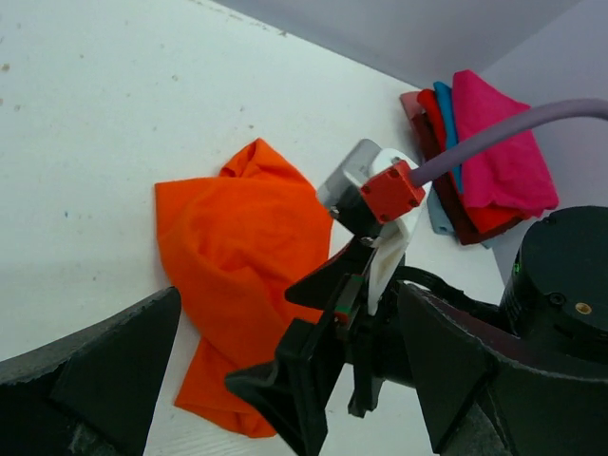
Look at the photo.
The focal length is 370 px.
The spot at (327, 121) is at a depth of 589 mm.
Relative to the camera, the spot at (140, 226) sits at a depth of 361 mm.
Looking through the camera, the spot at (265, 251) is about 389 mm away.
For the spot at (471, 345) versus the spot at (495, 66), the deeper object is the spot at (495, 66).
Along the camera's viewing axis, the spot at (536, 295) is 131 mm out.
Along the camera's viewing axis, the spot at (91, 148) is 360 mm out.
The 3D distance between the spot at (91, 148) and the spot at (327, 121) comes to 346 mm.
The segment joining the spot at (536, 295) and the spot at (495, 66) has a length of 871 mm.
